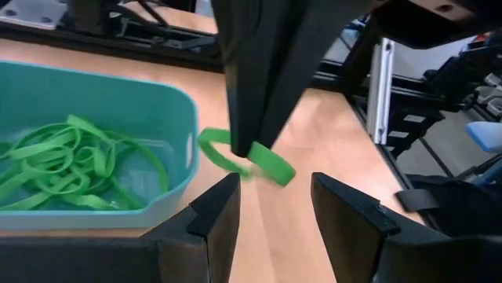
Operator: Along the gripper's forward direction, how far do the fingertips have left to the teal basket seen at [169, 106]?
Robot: 113 millimeters.
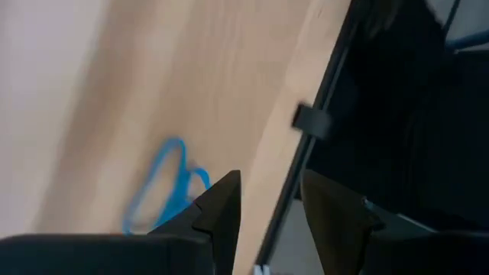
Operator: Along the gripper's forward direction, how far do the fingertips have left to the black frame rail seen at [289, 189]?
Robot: 125 millimeters.
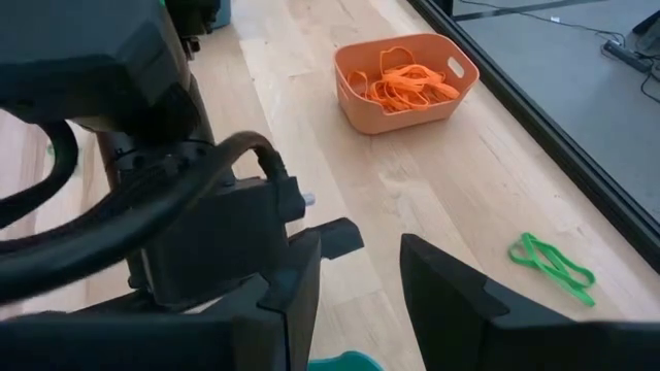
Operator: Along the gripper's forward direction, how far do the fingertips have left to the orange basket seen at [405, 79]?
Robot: 308 millimeters.
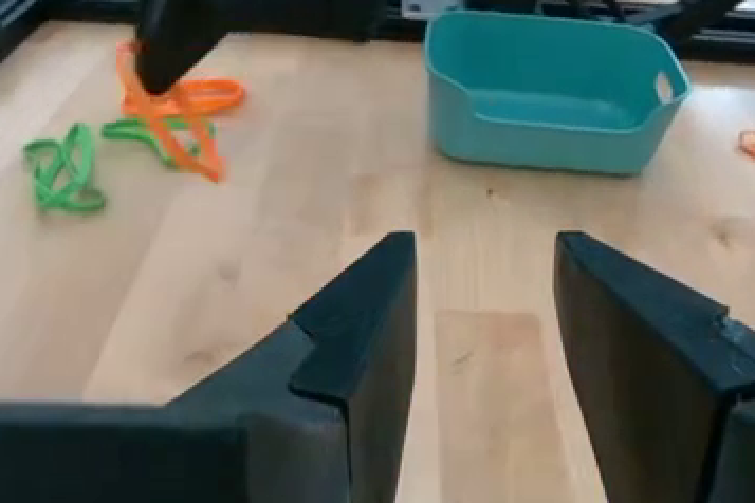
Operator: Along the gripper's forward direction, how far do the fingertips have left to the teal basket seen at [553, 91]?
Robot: 363 millimeters.
